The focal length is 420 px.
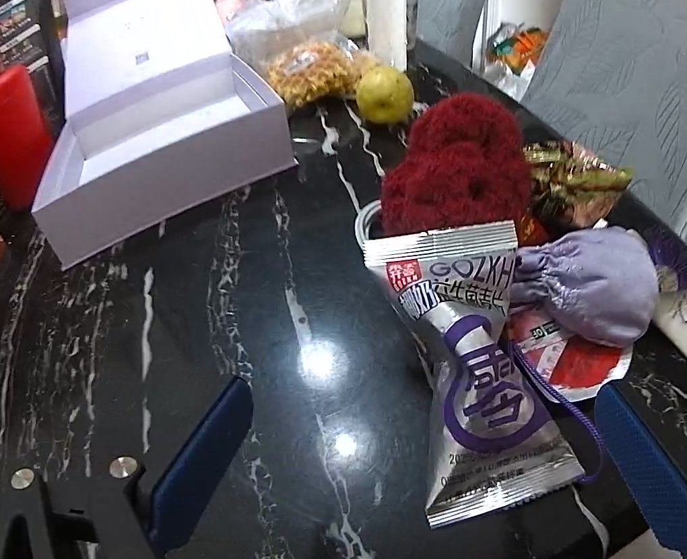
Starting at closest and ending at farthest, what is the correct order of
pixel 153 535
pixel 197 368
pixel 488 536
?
pixel 153 535, pixel 488 536, pixel 197 368

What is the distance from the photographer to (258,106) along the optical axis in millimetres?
380

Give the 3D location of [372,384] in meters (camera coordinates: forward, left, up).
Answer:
(0.193, -0.013, -0.050)

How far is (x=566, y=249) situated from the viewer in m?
0.176

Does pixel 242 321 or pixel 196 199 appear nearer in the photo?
pixel 242 321

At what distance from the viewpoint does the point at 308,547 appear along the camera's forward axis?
0.144 meters

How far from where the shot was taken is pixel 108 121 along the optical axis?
41.3 centimetres

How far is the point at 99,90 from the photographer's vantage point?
0.400 meters

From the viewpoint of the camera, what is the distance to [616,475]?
138mm

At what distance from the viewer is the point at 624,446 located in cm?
7.8

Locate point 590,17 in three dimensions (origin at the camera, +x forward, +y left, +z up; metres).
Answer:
(0.470, -0.373, 0.417)

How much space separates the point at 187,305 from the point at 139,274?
5.9 centimetres

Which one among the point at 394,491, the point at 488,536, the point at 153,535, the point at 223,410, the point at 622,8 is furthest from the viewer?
the point at 622,8

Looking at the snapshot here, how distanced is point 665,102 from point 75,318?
2.204 ft

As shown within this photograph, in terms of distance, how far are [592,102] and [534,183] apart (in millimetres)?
430

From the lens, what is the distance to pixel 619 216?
25.0 cm

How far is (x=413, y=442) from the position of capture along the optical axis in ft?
0.558

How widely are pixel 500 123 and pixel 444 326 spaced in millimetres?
123

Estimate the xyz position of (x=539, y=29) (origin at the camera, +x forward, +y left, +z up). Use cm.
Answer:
(176.0, -101.4, 136.7)

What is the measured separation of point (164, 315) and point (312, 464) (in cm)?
13.4

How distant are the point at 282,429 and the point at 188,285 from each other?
121 millimetres

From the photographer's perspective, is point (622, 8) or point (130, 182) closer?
point (130, 182)

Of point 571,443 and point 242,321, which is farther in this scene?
point 242,321
